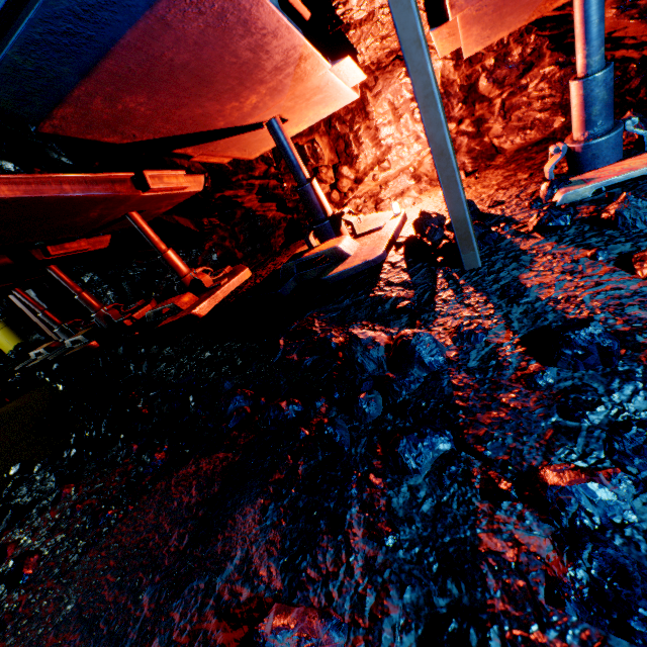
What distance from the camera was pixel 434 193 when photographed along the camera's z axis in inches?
183

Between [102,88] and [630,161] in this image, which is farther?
[630,161]

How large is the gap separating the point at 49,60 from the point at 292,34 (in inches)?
56.3

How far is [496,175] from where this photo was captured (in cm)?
395

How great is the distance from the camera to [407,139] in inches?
195

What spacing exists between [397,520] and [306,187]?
3387mm

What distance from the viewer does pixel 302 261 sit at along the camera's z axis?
12.5 ft

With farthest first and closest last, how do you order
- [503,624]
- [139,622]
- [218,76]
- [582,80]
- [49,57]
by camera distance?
[582,80]
[218,76]
[49,57]
[139,622]
[503,624]

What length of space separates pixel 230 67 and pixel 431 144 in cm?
151

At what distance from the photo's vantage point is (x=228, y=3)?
173 cm

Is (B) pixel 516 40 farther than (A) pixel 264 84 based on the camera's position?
Yes

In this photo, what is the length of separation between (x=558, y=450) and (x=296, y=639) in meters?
1.01

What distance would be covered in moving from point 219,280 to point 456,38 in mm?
4405

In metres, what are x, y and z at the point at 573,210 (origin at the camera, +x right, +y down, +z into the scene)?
(1.69, -0.76, 2.19)

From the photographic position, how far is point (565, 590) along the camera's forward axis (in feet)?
2.71

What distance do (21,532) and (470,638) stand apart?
112 inches

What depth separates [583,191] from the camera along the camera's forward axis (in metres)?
2.37

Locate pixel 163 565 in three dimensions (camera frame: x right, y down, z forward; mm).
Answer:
(-703, 1062, 1419)

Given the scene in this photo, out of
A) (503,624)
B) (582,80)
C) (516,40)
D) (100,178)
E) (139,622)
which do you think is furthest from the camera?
(516,40)

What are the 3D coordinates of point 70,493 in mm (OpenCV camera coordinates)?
(-1832, 1232, 2340)

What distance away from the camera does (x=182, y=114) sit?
2604 millimetres

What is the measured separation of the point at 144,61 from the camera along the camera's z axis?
1909mm
